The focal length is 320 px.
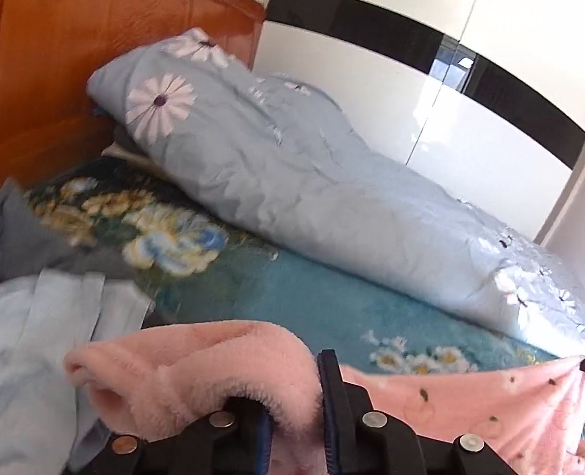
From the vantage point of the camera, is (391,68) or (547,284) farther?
(391,68)

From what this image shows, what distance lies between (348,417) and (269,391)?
23 millimetres

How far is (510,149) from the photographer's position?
1.593m

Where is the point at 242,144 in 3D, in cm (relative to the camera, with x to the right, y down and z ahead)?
(-11.2, -21.0, 68.5)

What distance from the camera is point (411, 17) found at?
4.684 ft

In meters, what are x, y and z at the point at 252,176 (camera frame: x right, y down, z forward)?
(-0.082, -0.127, 0.646)

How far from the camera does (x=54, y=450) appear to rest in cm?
14.7

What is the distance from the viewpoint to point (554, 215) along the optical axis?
165.1 cm

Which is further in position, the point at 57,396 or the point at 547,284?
the point at 547,284

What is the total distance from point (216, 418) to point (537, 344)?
0.811 metres

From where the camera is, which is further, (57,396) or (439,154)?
(439,154)

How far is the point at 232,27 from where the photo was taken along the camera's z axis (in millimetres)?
1134

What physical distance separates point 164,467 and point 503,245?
1.352 m

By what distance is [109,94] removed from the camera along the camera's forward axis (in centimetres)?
53.7

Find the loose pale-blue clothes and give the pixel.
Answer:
(2, 365)

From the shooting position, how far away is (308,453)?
0.085 m

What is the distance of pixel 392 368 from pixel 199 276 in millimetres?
334

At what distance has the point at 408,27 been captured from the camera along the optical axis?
1460mm
